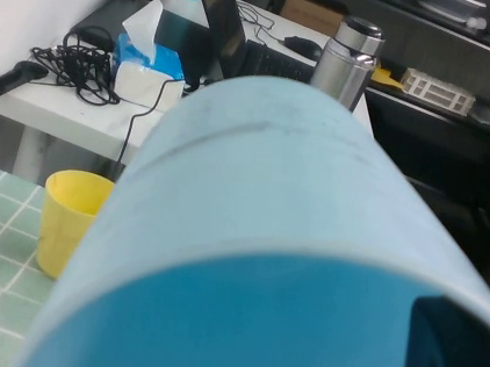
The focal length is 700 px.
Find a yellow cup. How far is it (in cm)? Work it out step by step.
Pixel: (72, 216)
Edges: (36, 255), (87, 172)
Size in the image = √((87 − 36)² + (255 − 172)²) = 97 px
Physical size ≈ 9.1 cm
Distance = focal length × physical size / size in the image = 700 × 9.1 / 97 = 65.7 cm
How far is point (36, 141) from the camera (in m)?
1.073
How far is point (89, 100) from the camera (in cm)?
107.1
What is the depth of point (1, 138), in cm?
107.5
